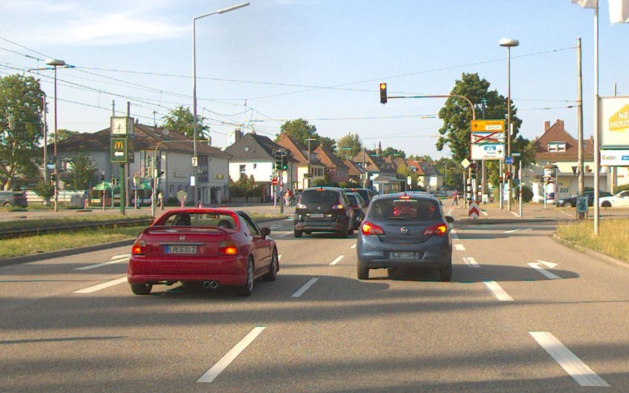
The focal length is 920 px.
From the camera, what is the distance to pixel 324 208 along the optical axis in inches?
1193

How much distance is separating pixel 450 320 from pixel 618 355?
2812mm

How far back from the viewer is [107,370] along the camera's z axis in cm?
802

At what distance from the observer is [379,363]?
8314mm

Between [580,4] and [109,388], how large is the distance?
79.0 ft

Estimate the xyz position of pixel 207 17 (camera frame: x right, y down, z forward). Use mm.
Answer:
(-4476, -7203, 39315)

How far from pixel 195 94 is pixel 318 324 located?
29462mm

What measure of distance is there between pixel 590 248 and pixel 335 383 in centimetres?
1819

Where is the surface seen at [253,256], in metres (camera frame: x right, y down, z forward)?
(-0.88, 0.84, 13.49)

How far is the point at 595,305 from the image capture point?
12.5m

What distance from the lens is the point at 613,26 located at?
31131 millimetres

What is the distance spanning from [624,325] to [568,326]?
30.7 inches

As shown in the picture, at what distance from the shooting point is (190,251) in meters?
12.7

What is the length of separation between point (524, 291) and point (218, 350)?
686 cm

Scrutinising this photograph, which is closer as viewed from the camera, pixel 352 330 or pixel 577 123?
pixel 352 330

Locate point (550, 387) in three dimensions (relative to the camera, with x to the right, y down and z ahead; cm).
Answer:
(189, 146, 722)

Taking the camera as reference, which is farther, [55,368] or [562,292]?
[562,292]

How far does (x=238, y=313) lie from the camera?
11.6 meters

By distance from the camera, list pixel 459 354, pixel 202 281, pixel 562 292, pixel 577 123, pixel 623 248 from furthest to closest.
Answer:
pixel 577 123
pixel 623 248
pixel 562 292
pixel 202 281
pixel 459 354

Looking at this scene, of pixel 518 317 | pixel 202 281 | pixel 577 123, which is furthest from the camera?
pixel 577 123

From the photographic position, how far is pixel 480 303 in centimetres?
1280

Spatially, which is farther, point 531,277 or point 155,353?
point 531,277

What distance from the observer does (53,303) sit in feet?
41.5
